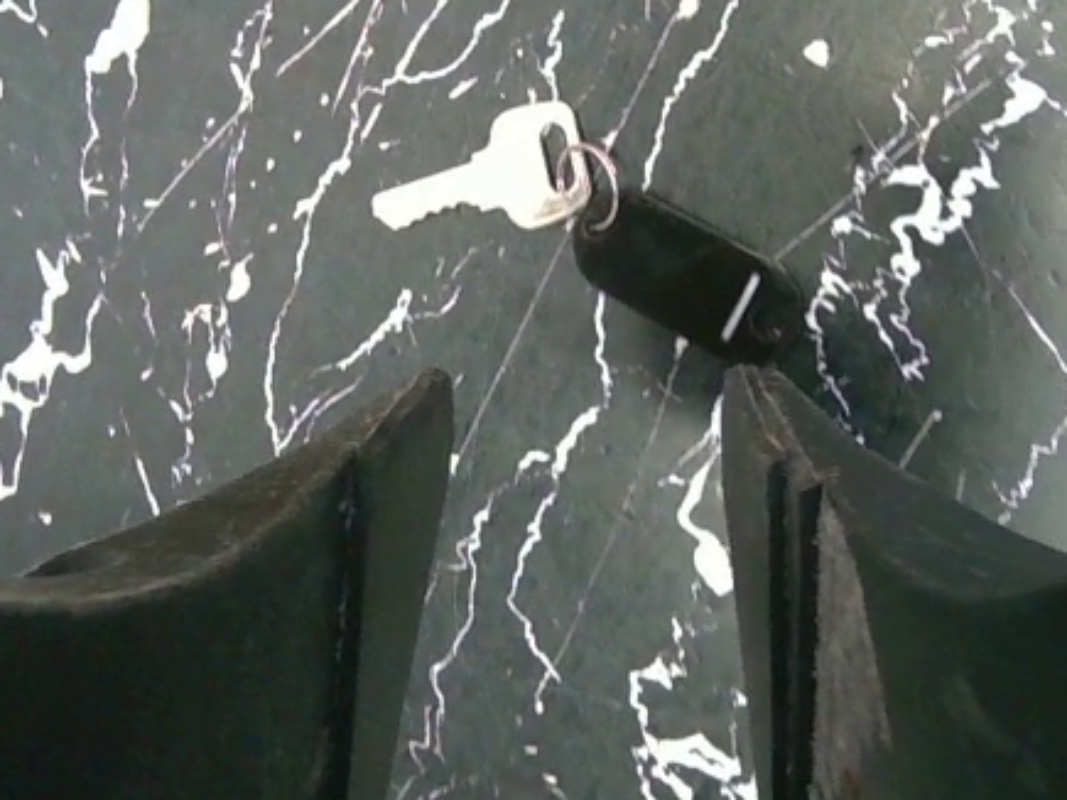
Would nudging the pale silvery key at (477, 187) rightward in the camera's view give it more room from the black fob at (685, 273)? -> No
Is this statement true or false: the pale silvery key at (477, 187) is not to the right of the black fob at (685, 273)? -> True
